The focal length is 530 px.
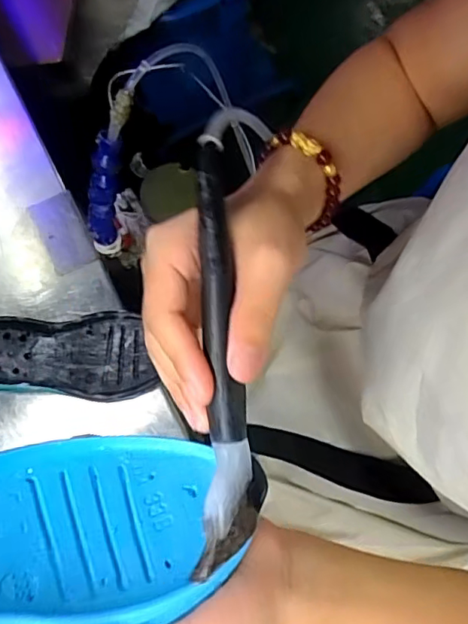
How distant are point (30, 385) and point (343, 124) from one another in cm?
36.0

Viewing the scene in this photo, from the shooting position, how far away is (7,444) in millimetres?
522

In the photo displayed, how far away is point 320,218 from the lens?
1.040ft

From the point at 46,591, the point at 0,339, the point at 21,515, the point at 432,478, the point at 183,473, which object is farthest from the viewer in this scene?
the point at 0,339

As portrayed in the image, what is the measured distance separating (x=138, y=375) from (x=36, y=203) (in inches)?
8.73

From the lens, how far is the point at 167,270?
219 millimetres

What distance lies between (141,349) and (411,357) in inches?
12.04

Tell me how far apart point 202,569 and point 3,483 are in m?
0.096

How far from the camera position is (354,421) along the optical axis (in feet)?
1.372

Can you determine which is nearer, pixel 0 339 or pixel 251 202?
pixel 251 202

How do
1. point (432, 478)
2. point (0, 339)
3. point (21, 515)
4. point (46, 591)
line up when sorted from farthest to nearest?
point (0, 339) > point (432, 478) > point (21, 515) > point (46, 591)

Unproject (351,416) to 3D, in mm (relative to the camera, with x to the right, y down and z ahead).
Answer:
(91, 81, 420)

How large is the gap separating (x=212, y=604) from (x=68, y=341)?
0.356m

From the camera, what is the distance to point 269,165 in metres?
0.279

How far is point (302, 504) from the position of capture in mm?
498

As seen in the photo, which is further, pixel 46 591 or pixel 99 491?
pixel 99 491

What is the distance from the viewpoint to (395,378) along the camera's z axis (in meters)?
0.300

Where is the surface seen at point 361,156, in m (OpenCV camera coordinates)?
(0.079, -0.096, 0.329)

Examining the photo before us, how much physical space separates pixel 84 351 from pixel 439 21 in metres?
0.399

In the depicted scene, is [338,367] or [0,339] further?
[0,339]

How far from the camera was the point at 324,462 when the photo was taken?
0.455m

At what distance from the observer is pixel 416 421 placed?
290 millimetres

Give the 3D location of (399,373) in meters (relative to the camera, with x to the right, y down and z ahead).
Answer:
(0.090, 0.034, 0.296)
